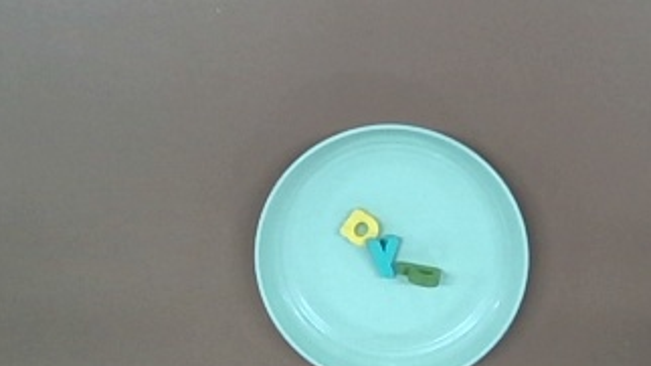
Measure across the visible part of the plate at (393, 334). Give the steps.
True span ≈ 19.9 cm
Edges: (255, 255), (528, 255)
Span in pixels = 528 − 255 = 273 px
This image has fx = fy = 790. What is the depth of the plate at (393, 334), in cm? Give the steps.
Depth = focal length × true span ÷ span in pixels = 790 × 19.9 ÷ 273 = 57.6 cm
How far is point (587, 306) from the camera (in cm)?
59.6
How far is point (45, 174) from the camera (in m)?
0.595
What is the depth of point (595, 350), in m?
0.602
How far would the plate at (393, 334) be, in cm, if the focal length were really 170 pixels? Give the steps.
Depth = focal length × true span ÷ span in pixels = 170 × 19.9 ÷ 273 = 12.4 cm
